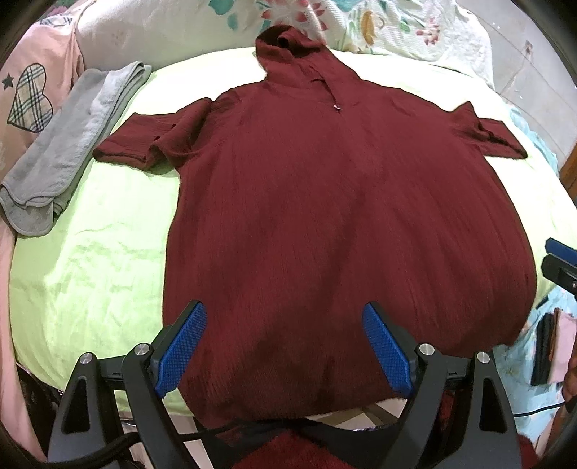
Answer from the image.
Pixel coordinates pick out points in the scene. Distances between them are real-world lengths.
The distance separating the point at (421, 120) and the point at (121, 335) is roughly 50.9 centimeters.
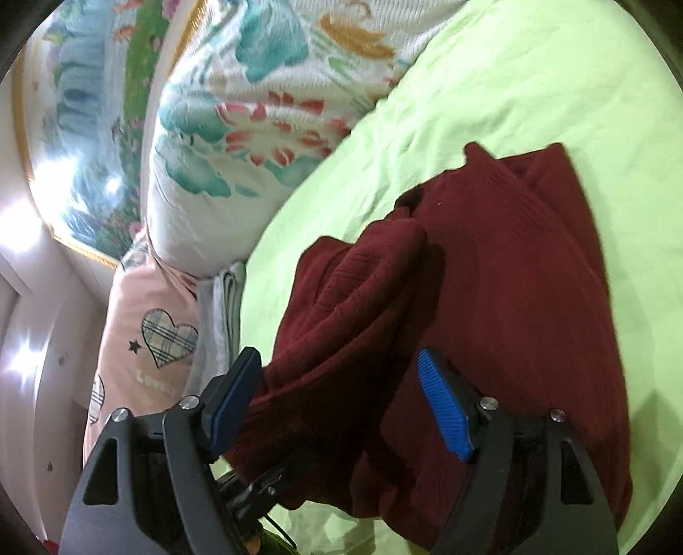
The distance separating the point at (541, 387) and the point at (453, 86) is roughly 27.1 centimeters.
